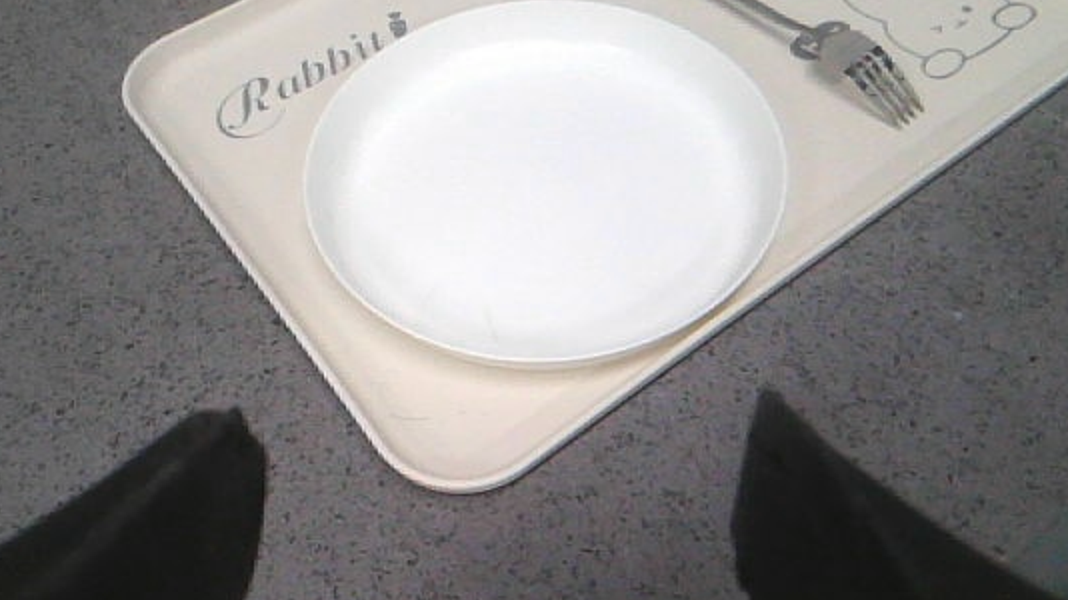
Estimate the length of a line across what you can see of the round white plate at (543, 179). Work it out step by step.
Physical span ≈ 18.1 cm
Opposite edges: (307, 184), (785, 184)
Span in pixels = 785 − 307 = 478 px
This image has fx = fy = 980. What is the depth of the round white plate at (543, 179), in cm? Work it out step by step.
Distance = focal length × physical span / span in pixels = 980 × 18.1 / 478 = 37.1 cm
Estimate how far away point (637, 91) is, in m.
0.418
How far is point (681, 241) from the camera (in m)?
0.369
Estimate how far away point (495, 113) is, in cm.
41.5
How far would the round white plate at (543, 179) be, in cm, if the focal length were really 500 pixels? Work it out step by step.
Distance = focal length × physical span / span in pixels = 500 × 18.1 / 478 = 18.9 cm
